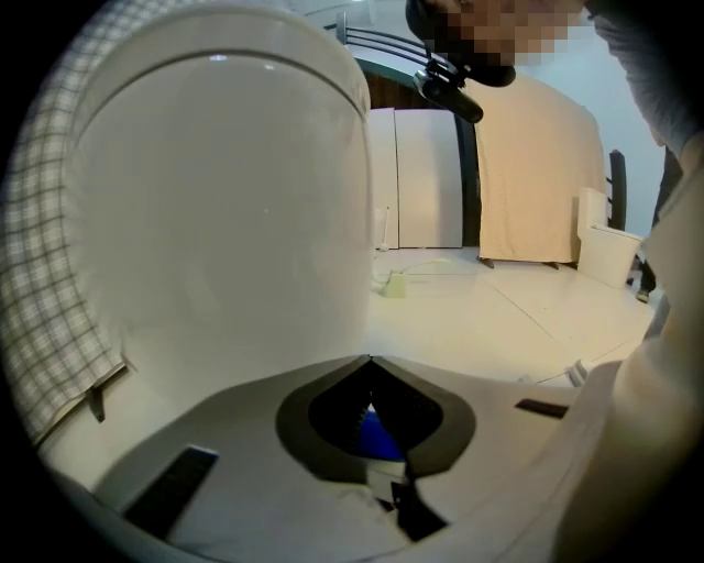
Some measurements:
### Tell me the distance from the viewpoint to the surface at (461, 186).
about 4.9 feet

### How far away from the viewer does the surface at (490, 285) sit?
about 2.4 feet

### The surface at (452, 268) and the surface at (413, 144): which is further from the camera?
the surface at (413, 144)

